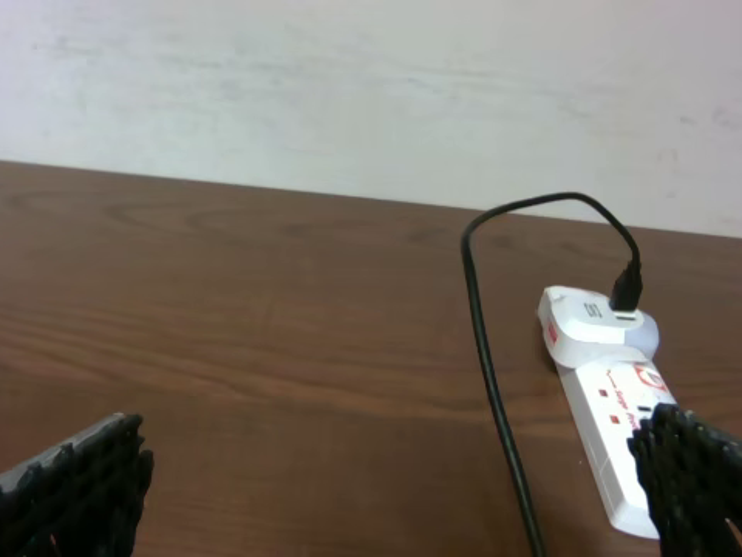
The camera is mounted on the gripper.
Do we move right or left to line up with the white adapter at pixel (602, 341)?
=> From what I can see, right.
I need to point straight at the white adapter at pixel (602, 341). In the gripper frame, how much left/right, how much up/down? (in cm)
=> Go 14.4 centimetres to the right and 10.2 centimetres down.
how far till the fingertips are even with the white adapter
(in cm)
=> Roughly 20.7 centimetres ahead of the tips.
